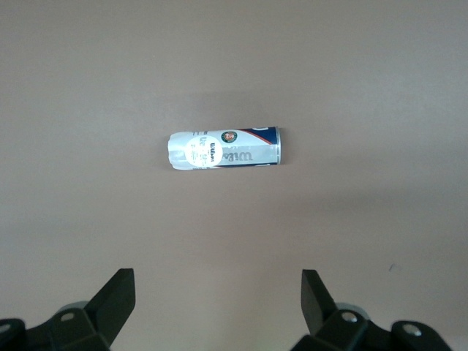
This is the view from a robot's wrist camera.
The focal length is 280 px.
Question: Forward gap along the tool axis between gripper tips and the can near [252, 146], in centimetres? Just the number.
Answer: 36.6

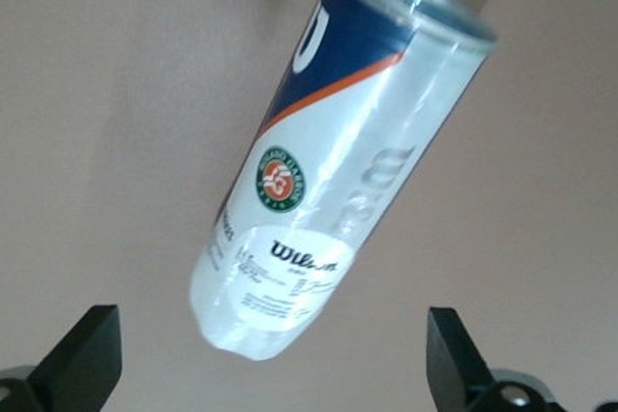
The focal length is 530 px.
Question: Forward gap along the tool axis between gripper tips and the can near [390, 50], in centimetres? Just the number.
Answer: 4.3

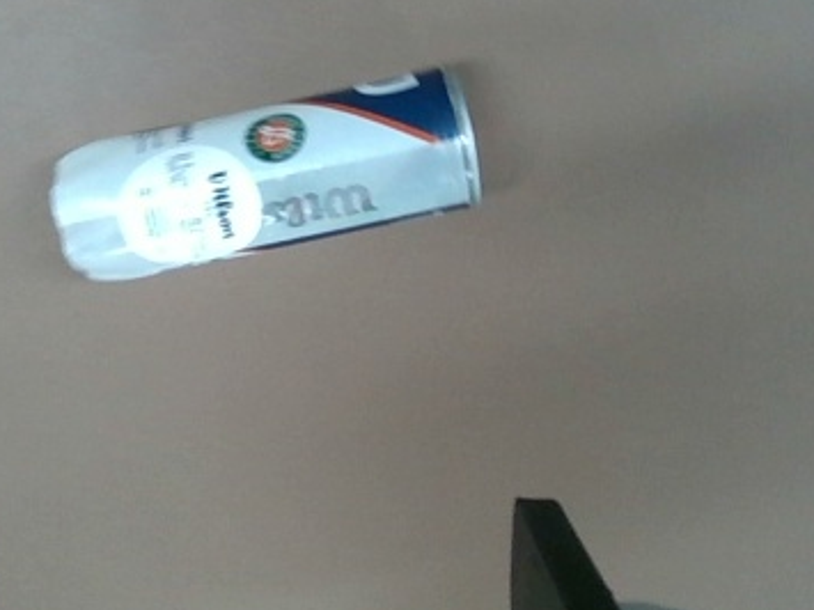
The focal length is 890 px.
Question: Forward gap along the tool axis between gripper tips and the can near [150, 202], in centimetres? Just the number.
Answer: 27.9

